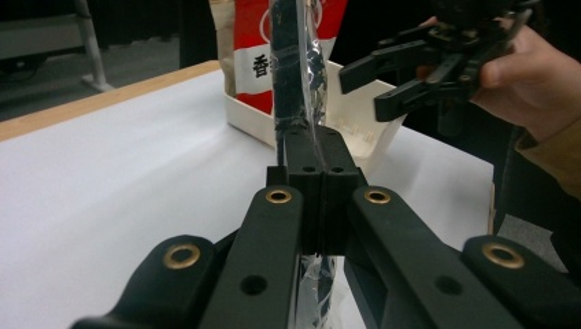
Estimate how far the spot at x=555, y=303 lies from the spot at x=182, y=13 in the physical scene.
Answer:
about 1.47 metres
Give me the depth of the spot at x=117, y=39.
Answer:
about 2.08 metres
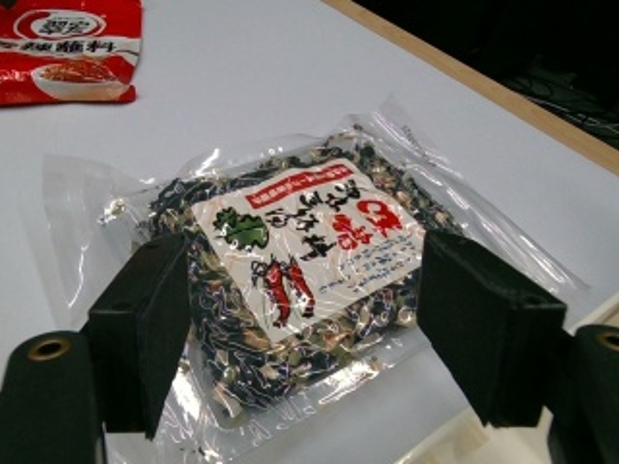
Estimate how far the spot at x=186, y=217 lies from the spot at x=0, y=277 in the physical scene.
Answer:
about 0.11 metres
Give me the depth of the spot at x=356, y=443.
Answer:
about 0.19 metres
